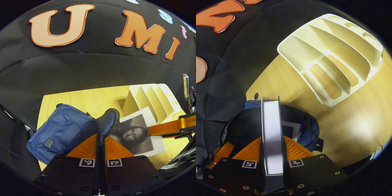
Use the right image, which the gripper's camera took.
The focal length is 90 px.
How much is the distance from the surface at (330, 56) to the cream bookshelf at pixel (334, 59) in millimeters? 26 mm
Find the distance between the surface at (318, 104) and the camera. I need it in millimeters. 343 mm
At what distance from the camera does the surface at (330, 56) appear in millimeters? 323 mm
